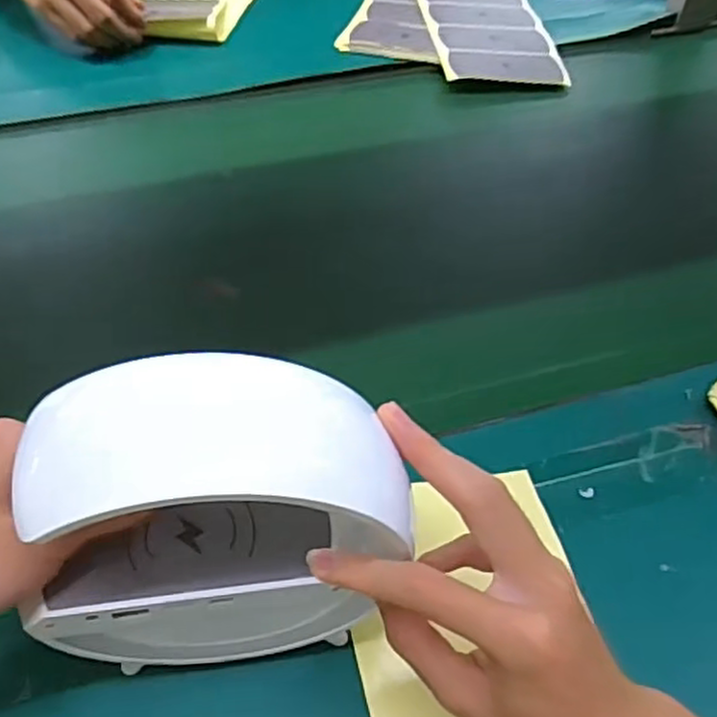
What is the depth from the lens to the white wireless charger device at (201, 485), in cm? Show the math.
Edges: (12, 515), (414, 515)
Real size across the line of sight ≈ 15.4 cm
Apparent size = 414 - 12 = 402 px
Focal length ≈ 730 px
Distance from the camera = focal length * real size / apparent size = 730 * 15.4 / 402 = 28.0 cm
